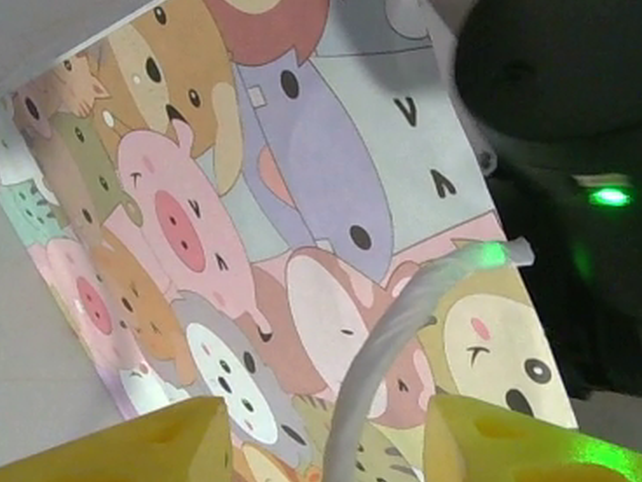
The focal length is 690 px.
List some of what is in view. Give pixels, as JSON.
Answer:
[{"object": "white handle", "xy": [360, 386]}]

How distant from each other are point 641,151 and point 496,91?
0.03m

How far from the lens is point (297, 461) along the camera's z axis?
226 millimetres

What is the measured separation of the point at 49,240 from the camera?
0.29 meters

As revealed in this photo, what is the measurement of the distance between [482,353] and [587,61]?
63 millimetres

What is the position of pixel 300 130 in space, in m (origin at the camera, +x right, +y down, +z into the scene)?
(-0.004, -0.023, 0.139)

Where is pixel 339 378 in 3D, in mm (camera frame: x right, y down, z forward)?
(5, 34, 177)

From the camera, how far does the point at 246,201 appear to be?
16.6 centimetres

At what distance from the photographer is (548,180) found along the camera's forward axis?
0.11 m

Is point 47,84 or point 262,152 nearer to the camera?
point 262,152

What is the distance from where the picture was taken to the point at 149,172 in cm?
19.4

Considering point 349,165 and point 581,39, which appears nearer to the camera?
point 581,39

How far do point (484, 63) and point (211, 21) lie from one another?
58 millimetres

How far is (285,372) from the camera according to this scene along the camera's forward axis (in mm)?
198

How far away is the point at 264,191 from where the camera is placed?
0.16 meters

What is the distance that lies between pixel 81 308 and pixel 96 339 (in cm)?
1.7

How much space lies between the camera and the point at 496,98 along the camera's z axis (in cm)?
10.8

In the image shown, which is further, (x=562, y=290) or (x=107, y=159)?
(x=107, y=159)
